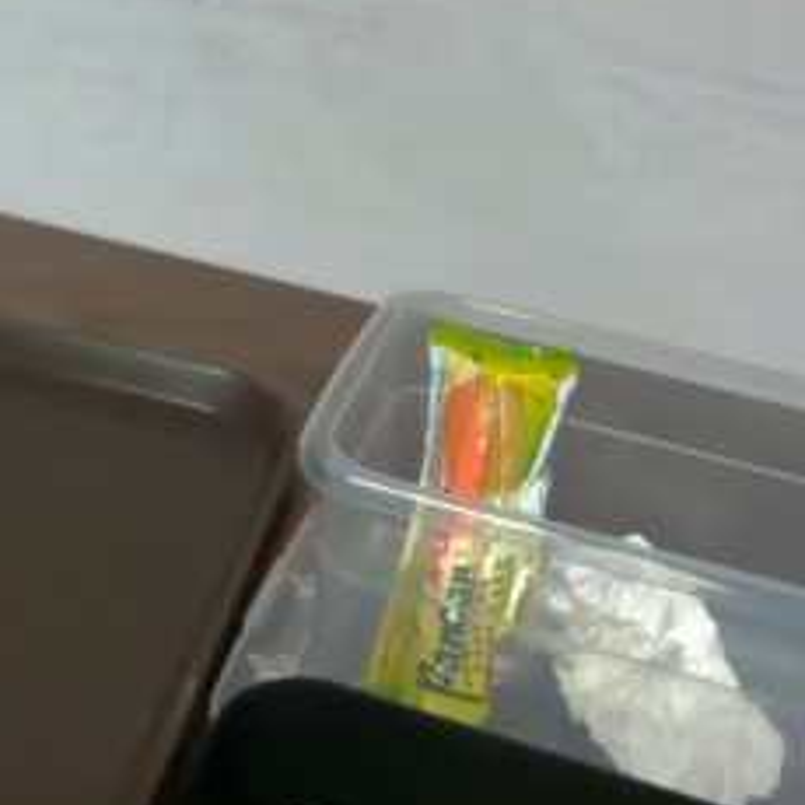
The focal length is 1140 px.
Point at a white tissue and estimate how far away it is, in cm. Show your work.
Location: (666, 715)
Endpoints: (582, 722), (720, 640)
Apparent size = √((720 - 582)² + (722 - 640)²) = 161 px
Physical size ≈ 4.6 cm
Depth = focal length × physical size / apparent size = 1140 × 4.6 / 161 = 32.6 cm
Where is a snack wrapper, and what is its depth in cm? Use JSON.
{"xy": [505, 379], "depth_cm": 35.0}
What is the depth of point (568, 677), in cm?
32.7
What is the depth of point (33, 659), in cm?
34.4
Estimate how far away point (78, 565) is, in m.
0.386
